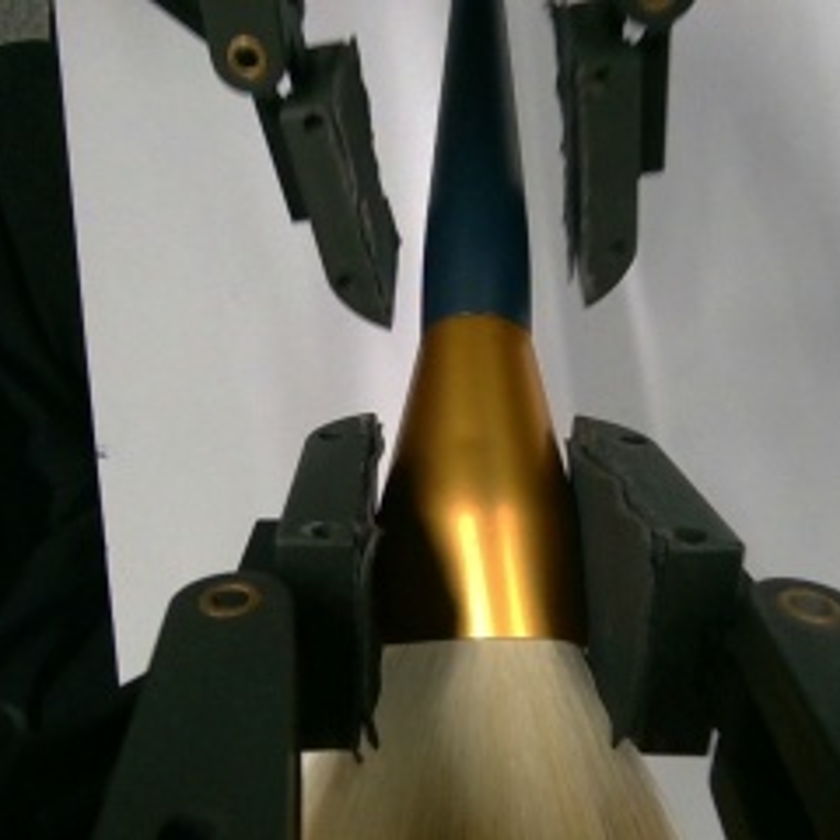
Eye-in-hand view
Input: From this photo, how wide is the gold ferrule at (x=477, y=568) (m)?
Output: roughly 0.020 m
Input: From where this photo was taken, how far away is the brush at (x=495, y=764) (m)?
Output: roughly 0.066 m
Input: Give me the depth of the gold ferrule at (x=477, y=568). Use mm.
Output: roughly 78 mm
